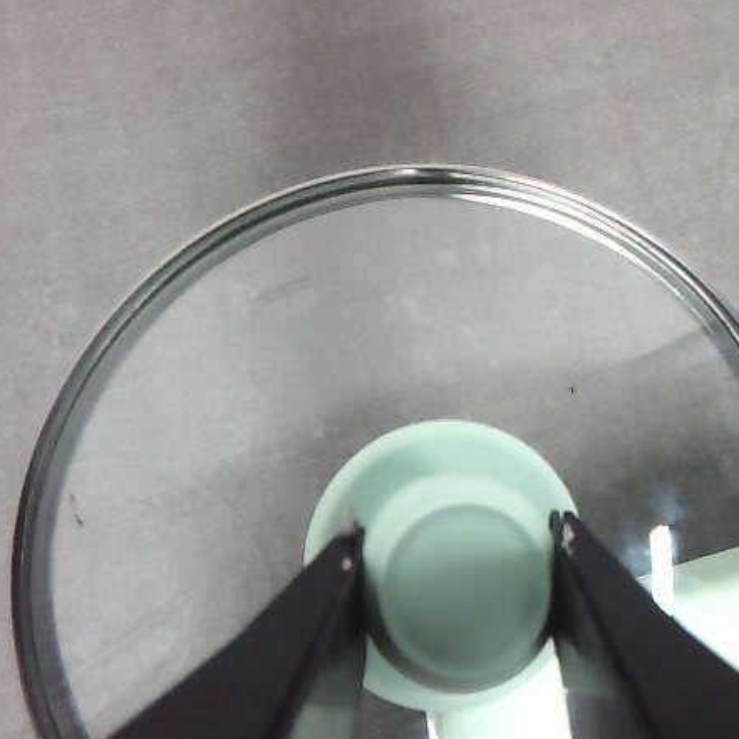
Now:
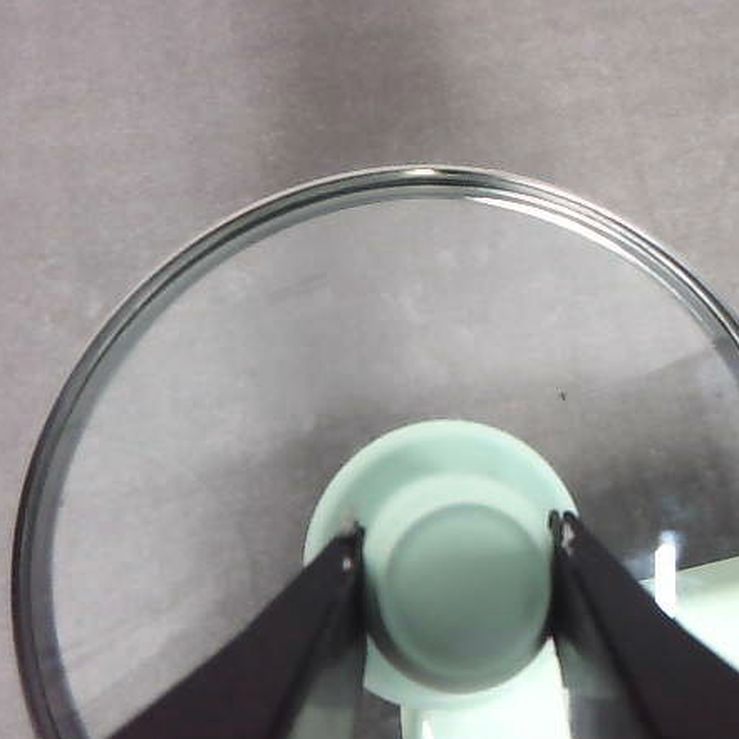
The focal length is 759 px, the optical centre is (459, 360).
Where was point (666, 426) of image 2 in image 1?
[677, 413]
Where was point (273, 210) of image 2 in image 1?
[258, 221]
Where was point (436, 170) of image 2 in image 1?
[426, 168]
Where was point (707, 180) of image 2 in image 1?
[706, 163]
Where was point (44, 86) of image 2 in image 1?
[39, 112]
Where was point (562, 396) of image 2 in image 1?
[571, 390]
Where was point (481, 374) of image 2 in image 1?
[488, 372]
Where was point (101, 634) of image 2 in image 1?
[126, 651]
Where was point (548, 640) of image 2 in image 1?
moved
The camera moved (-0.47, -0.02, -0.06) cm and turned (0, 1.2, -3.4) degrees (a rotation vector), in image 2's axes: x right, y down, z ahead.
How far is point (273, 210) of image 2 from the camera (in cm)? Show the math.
In image 1: (258, 221)
Lens distortion: small
Without the rotation = (258, 221) rotated by (0, -1.2, 3.4) degrees = (250, 208)
Parallax in x = 250 - 273 = -23 px
Pixels from centre = 250 - 459 = -209 px
Depth = (focal length * move right - pixels from centre * move ahead) / parallax = (759 * (-0.47) - (-209) * (-0.06)) / (-23) = (-356.73 - 12.54) / (-23) = -369.27 / (-23) = 16.1 cm
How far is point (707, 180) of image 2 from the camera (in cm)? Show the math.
In image 1: (706, 163)
Lens distortion: small
Without the rotation = (706, 163) rotated by (0, -1.2, 3.4) degrees = (700, 179)
Parallax in x = 700 - 707 = -7 px, too small to triangulate
Depth: about 39.7 cm
